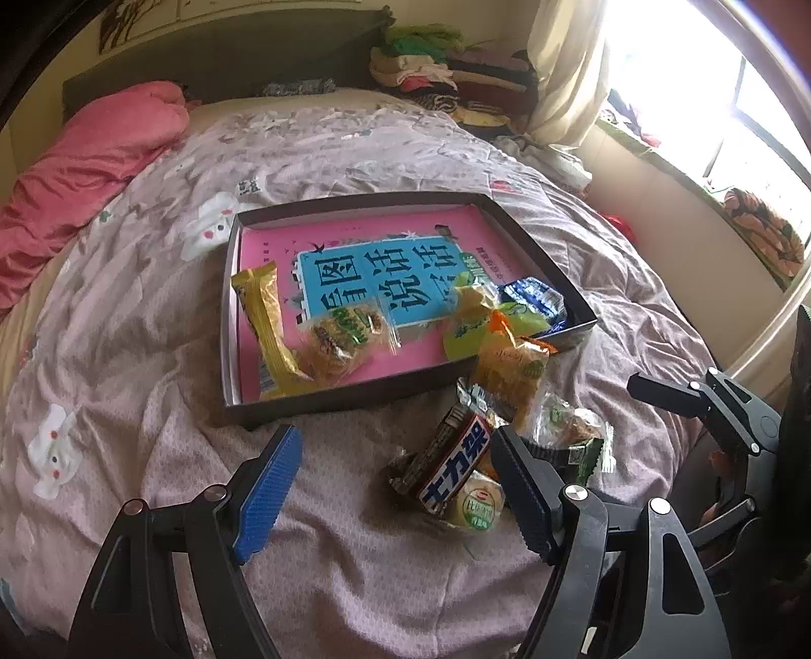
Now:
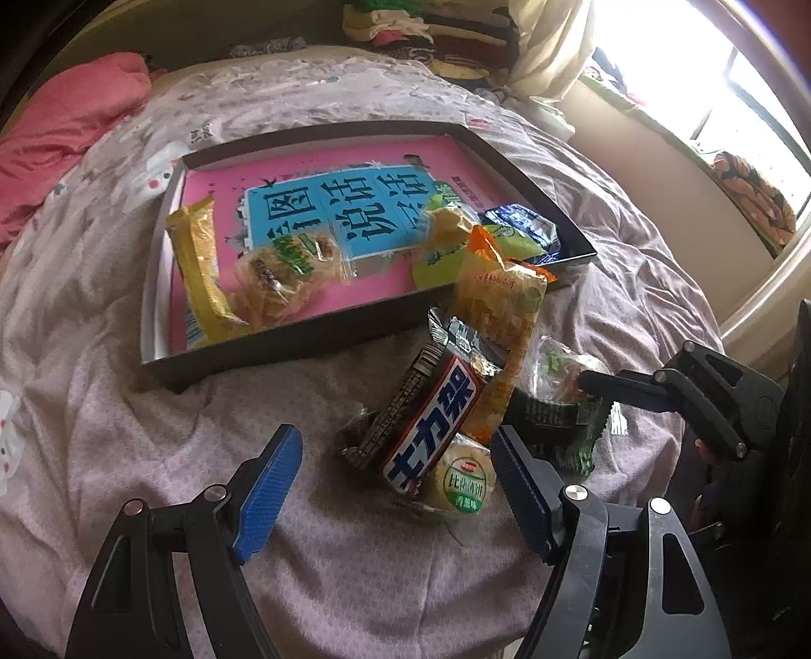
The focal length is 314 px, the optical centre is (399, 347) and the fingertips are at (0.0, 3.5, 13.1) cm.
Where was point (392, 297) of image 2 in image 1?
[428, 367]
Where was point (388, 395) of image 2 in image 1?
[424, 441]
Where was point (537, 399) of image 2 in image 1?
[537, 445]
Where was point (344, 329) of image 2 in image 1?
[391, 389]
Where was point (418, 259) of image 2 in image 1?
[448, 330]
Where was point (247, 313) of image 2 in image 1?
[311, 370]
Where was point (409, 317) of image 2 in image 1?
[439, 379]
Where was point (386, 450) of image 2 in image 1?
[422, 481]
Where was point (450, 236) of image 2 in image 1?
[475, 311]
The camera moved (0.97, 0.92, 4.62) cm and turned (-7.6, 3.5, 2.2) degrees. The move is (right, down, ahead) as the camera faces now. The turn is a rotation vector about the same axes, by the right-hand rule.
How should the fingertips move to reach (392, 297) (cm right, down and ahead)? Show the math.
Same point in image 1: (428, 367)
Lens distortion: small
With the camera's turn undone = (428, 367) rotated by (7.6, -3.5, -2.2) degrees = (409, 325)
Parallax in y = 325 - 297 = 28 px
Pixels from centre = 325 - 347 = -22 px
Depth = (focal length * move down - pixels from centre * move ahead) / parallax = (314 * 0.92 - (-22) * 4.62) / 28 = (288.88 - (-101.64)) / 28 = 390.52 / 28 = 13.9 cm
Right of the camera = (x - centre x) * depth / focal length = (392 - 399) * 13.9 / 314 = -0.3 cm
Down from the camera = (y - centre y) * depth / focal length = (297 - 347) * 13.9 / 314 = -2.2 cm
From the fingertips = (right, down, depth) - fingertips = (-0.3, -2.2, 13.9) - (0.0, 3.5, 13.1) = (-0.3, -5.7, 0.8) cm
If I closed now, would that point be between the fingertips? no
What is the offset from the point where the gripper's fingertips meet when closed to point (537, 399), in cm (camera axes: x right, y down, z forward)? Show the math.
Same point in image 1: (537, 445)
Lens distortion: too large to triangulate
Depth by eye: about 14.7 cm
Right of the camera: about 7.0 cm
Down from the camera: about 2.6 cm
From the fingertips = (right, down, depth) - fingertips = (7.0, 2.6, 14.7) - (0.0, 3.5, 13.1) = (7.0, -0.9, 1.6) cm
If I closed now, would that point be between the fingertips? no
